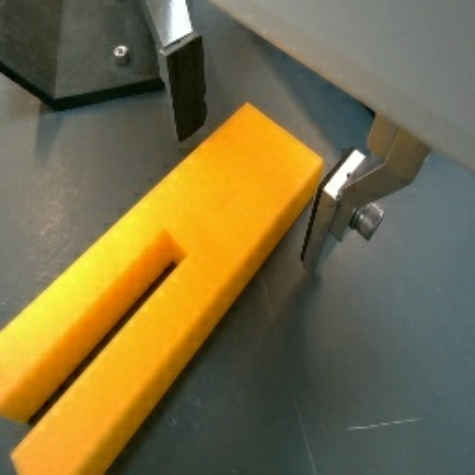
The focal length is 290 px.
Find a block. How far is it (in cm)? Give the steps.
Pixel: (167, 318)
Edge pixels: (86, 252), (203, 340)
Apparent span = sqrt((203 - 86)^2 + (340 - 252)^2) = 146 px
Real span ≈ 5.6 cm
Distance from the camera = focal length * real span / apparent span = 290 * 5.6 / 146 = 11.1 cm
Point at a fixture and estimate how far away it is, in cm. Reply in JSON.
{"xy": [77, 58], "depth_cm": 20.5}
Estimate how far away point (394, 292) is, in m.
0.136
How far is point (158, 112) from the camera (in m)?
0.191
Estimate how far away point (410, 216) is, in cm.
15.5
